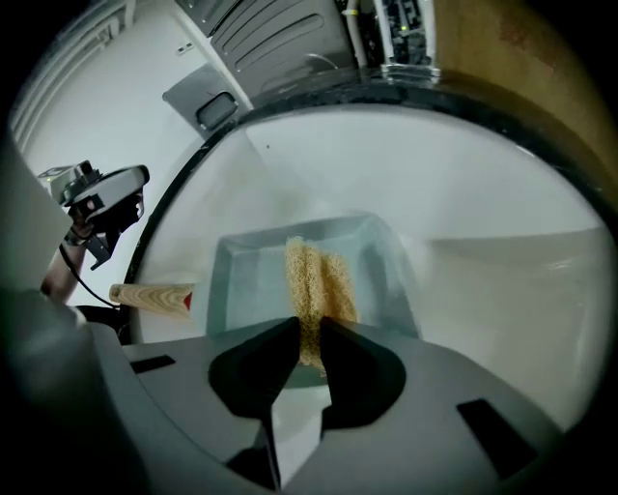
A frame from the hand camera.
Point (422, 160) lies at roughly 8.6 cm from the camera.
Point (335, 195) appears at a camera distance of 18.9 cm.
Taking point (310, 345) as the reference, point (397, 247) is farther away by 5.4 cm.
